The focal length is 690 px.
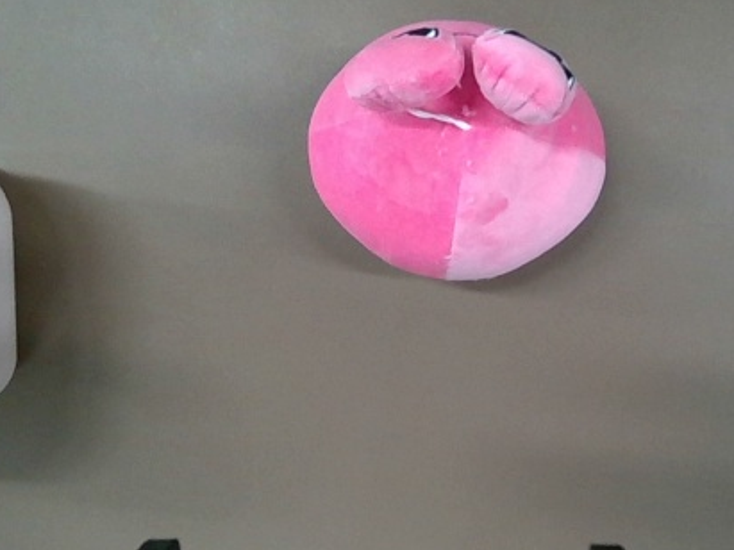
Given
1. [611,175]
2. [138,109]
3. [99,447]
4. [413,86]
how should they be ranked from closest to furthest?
[413,86]
[611,175]
[138,109]
[99,447]

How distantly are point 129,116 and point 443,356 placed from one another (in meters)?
0.299

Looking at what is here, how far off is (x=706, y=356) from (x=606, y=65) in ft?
0.755

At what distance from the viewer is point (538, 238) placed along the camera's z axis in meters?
0.416

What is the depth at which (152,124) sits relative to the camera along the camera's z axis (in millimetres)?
544

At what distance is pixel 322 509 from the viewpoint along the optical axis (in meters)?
0.569

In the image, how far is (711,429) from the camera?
1.667 ft

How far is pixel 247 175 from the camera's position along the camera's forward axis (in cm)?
53.9

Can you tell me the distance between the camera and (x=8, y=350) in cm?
56.0

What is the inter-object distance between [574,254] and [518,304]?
0.056 metres

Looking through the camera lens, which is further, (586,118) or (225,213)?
(225,213)

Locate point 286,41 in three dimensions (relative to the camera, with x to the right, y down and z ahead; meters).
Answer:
(-0.057, -0.169, 0.520)

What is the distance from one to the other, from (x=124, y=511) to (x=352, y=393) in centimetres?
22.6

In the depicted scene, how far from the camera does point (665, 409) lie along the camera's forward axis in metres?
0.512

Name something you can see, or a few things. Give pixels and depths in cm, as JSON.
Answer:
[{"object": "toy", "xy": [459, 145], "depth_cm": 37.8}]

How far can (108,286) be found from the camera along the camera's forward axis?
0.569 metres

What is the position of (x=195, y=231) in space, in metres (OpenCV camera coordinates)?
(-0.130, -0.033, 0.552)

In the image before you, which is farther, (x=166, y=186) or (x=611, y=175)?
(x=166, y=186)
